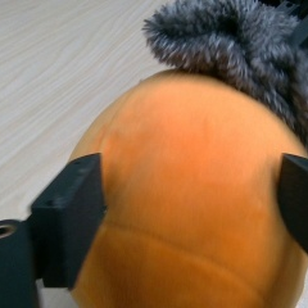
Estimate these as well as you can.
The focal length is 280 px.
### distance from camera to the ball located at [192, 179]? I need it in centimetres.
8.8 centimetres

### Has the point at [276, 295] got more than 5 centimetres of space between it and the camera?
Yes

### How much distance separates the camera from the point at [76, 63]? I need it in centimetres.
31.5 centimetres

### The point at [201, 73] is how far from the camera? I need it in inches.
4.9 inches

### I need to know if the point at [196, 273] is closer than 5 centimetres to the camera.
No

